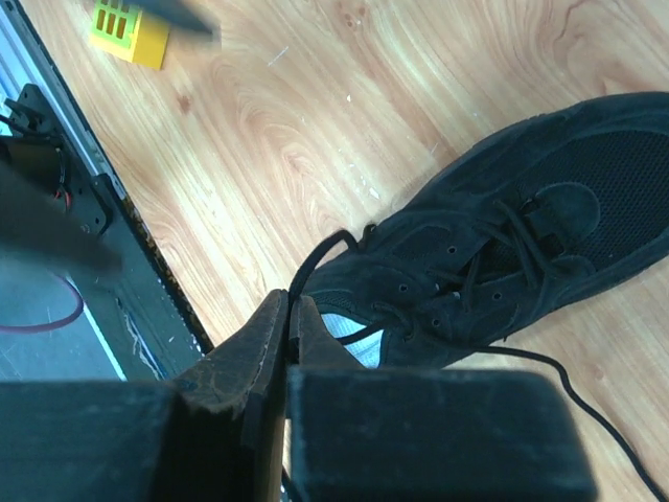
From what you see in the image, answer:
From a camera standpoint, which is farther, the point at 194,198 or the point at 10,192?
the point at 194,198

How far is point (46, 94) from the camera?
0.480 metres

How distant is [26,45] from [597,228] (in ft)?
1.952

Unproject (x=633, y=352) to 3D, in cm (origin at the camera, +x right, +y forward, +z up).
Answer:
(17.0, 26.4, -5.8)

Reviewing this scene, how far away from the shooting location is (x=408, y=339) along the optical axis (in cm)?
21.3

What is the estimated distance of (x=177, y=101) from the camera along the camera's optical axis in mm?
397

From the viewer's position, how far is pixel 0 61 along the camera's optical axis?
51.6 centimetres

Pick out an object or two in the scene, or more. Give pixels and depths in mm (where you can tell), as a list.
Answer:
- thin black lace (308, 261)
- shoe (540, 220): 211 mm

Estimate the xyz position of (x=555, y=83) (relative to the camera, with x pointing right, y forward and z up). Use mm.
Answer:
(127, 264, 97)

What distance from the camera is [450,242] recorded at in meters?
0.225

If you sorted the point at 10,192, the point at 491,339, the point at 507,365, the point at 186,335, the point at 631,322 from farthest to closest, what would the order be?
the point at 186,335 > the point at 507,365 > the point at 631,322 > the point at 491,339 > the point at 10,192

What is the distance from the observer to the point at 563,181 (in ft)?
0.676

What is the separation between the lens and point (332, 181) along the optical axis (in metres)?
0.337

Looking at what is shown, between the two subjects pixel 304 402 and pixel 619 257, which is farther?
pixel 619 257

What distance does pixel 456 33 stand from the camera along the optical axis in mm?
284

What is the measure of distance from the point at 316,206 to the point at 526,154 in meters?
0.164

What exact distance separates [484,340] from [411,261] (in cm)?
5.2

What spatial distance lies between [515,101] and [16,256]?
0.267 m
